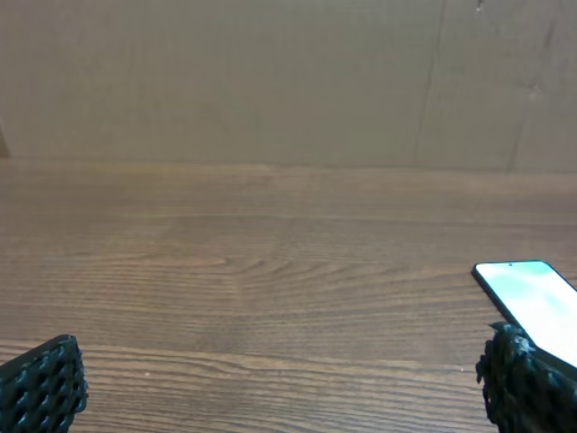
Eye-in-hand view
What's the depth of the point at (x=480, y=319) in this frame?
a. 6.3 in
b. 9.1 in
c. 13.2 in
c

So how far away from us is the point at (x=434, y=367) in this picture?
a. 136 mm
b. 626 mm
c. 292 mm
c

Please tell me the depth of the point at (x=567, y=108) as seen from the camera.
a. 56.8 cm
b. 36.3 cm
a

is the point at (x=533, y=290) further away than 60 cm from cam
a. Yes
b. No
b

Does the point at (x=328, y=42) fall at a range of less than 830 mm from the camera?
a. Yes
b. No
a

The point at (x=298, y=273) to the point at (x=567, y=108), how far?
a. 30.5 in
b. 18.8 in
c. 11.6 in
b

